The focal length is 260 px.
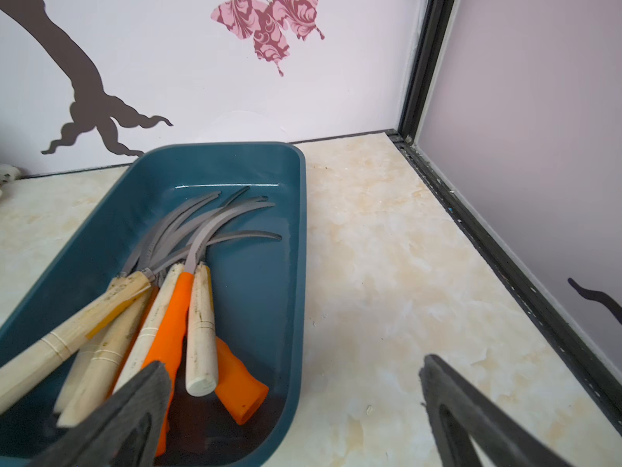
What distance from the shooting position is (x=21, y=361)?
18.3cm

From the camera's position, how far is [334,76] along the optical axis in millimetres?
494

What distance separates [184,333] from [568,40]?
487 mm

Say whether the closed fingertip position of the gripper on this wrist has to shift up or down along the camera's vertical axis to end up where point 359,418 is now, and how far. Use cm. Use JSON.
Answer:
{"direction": "down", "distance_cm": 9.7}

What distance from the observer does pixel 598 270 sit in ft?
1.002

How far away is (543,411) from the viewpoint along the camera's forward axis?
239 mm

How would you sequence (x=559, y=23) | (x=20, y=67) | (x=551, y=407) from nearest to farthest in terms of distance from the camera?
1. (x=551, y=407)
2. (x=559, y=23)
3. (x=20, y=67)

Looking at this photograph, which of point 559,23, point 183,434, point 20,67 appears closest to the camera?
point 183,434

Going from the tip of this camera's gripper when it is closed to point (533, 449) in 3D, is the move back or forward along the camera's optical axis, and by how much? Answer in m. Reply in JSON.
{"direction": "back", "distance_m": 0.035}

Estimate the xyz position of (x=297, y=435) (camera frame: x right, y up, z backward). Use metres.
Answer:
(-0.012, -0.154, -0.218)

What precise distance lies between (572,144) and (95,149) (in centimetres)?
73.2

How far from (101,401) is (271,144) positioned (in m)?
0.326

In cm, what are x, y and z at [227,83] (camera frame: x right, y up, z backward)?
(-15.3, 25.5, -46.1)

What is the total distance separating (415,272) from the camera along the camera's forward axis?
32.7cm

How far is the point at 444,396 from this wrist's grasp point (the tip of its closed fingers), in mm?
49

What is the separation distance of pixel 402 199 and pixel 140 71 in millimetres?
479

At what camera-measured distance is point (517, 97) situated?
1.172ft

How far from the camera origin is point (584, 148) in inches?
11.68

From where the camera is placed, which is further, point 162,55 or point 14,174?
point 14,174

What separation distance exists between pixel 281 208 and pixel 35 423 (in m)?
0.319

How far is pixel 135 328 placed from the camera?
0.817 feet

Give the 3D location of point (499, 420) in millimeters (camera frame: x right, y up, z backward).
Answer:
(47, -43, -69)

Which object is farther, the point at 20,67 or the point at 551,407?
the point at 20,67

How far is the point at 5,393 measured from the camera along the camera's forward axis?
17.3 cm

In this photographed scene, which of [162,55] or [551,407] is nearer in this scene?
[551,407]

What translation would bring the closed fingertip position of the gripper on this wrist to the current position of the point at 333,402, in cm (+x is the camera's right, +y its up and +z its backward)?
(2.4, -8.9, -13.7)

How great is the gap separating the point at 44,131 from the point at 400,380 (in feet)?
2.199
